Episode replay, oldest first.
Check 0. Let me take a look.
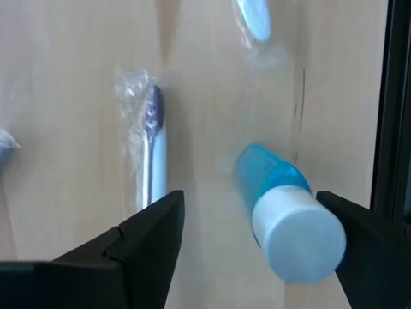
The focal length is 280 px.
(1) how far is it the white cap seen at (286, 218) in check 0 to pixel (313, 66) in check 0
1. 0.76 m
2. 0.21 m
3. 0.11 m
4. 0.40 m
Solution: 3
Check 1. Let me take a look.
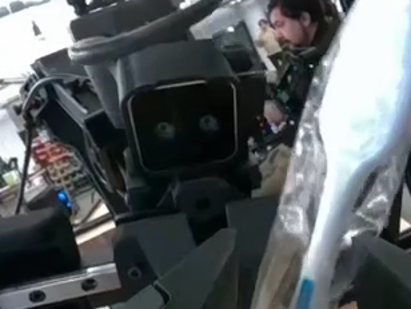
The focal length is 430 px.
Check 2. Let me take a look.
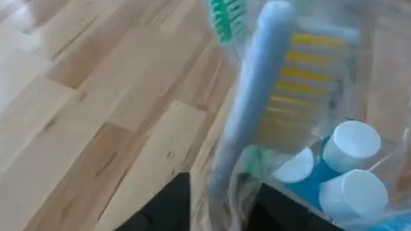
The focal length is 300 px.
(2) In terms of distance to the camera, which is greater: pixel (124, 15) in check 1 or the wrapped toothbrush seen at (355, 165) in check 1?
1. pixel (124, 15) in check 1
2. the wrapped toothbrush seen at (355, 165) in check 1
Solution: 1
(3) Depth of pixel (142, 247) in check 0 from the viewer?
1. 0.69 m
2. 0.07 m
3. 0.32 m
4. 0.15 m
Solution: 2
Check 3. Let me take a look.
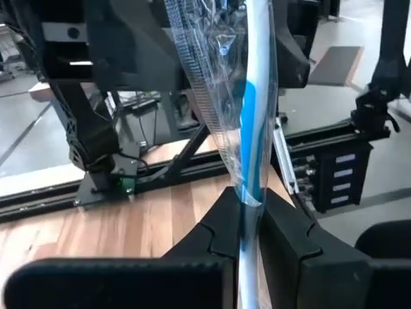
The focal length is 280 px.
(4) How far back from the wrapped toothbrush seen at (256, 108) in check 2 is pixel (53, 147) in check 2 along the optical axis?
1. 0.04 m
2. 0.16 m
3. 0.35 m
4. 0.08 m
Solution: 2
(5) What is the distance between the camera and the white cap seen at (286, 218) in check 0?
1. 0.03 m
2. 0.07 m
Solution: 2
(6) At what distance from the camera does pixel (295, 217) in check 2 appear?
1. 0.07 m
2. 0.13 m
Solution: 1
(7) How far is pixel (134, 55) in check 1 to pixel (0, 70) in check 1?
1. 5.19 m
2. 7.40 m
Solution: 1
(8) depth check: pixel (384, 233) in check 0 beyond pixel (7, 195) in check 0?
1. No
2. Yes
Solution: 1
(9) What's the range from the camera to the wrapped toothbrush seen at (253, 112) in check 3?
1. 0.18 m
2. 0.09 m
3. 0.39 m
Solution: 2
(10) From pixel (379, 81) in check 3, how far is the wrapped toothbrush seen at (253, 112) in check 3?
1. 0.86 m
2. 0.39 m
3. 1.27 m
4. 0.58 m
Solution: 4
